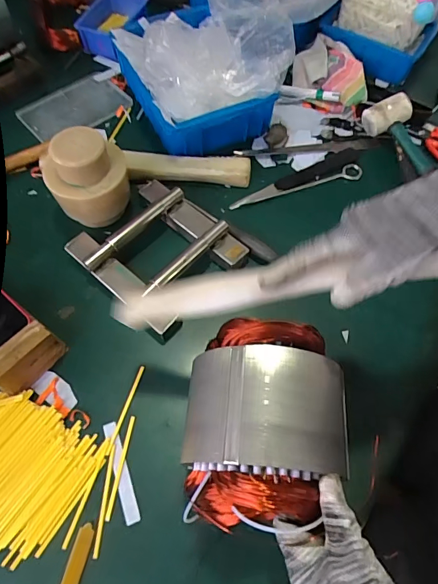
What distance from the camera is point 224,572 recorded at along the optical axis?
1.336 ft

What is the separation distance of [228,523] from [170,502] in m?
0.14

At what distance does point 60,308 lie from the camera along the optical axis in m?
0.54

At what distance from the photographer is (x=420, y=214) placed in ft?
0.91

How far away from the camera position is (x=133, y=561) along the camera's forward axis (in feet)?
1.35

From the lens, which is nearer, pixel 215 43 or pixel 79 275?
pixel 79 275

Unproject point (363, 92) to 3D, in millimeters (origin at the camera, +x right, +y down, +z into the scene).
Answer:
(255, -353, 701)

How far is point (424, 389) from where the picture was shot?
1.678 feet

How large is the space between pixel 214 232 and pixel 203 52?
0.29 m

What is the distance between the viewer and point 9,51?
0.71m

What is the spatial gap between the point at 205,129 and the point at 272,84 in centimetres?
11.8

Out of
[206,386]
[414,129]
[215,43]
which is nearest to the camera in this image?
[206,386]

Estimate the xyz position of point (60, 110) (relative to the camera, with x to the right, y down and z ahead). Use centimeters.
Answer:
(-28.2, -32.2, 70.5)

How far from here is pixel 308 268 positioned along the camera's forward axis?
320 mm

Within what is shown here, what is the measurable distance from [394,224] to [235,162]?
0.39 metres

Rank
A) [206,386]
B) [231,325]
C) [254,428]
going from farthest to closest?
1. [231,325]
2. [206,386]
3. [254,428]

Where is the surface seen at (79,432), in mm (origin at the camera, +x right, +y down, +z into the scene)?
(-164, 165, 468)

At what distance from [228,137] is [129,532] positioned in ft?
1.89

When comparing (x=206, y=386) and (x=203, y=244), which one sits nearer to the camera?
(x=206, y=386)

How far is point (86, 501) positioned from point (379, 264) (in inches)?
15.35

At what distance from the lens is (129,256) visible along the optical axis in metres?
0.56

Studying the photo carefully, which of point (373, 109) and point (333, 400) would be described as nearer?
point (333, 400)

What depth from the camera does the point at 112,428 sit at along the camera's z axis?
1.550 ft
